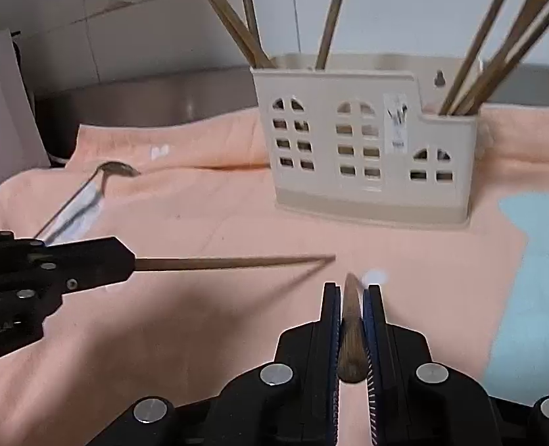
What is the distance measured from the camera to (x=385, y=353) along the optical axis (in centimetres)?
8.8

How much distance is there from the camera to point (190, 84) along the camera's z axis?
1.592ft

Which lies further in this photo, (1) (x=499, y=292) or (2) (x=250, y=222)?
(2) (x=250, y=222)

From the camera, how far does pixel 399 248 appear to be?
1.077ft

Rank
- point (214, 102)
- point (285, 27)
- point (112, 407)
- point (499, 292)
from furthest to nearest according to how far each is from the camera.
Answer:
1. point (214, 102)
2. point (285, 27)
3. point (499, 292)
4. point (112, 407)

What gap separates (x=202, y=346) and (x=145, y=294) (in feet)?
0.276

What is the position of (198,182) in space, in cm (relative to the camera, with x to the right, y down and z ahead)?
(-9.0, -4.6, 47.0)

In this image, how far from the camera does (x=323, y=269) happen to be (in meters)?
0.325

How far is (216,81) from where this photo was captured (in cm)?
47.1

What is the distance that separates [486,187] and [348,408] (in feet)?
0.914

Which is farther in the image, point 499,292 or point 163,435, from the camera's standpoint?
point 499,292

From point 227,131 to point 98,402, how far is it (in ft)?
1.093

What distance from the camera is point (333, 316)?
0.348ft

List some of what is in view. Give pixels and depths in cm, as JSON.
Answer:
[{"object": "peach towel", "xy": [190, 208], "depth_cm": 43.1}, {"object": "cream utensil holder", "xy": [367, 156], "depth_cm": 32.7}]

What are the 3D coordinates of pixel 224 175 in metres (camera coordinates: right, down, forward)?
(-0.060, -0.056, 0.479)

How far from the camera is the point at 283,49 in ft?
1.472

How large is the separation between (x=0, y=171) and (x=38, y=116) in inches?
6.26

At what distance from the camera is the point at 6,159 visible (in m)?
0.507
